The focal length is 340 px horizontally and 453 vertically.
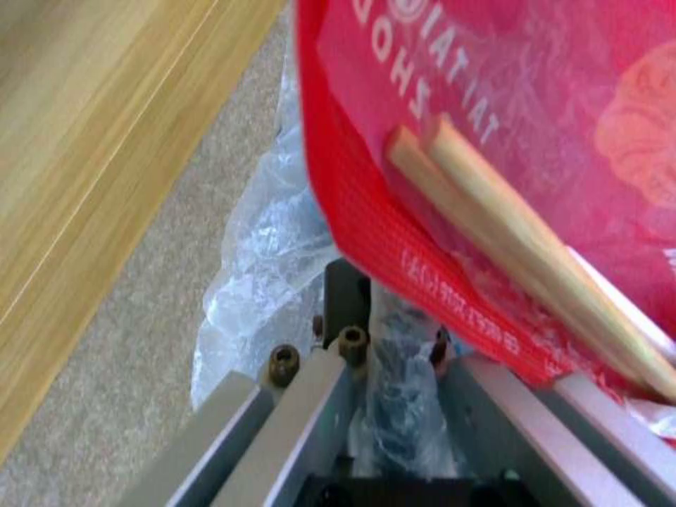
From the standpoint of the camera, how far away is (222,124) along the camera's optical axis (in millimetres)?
454

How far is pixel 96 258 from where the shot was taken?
374 mm

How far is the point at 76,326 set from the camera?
37.4 centimetres

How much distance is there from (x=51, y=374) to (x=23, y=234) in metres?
0.117

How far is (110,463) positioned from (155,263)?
0.166 m

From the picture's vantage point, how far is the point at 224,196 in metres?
0.424

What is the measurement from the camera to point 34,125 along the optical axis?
0.362 metres

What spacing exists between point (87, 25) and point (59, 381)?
0.311 m

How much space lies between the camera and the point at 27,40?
0.401m

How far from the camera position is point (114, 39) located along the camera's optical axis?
39.1 centimetres

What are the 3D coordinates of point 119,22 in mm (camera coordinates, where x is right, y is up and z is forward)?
(-254, 207, 398)

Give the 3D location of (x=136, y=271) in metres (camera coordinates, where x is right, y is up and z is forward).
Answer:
(-0.235, -0.014, 0.403)

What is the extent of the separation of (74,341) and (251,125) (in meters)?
0.280

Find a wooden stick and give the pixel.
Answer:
(522, 239)

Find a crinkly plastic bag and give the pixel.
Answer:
(274, 246)

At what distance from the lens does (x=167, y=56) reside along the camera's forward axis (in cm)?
38.4

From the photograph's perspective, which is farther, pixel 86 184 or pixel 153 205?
pixel 153 205

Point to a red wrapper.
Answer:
(493, 106)

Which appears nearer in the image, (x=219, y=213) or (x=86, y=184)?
(x=86, y=184)
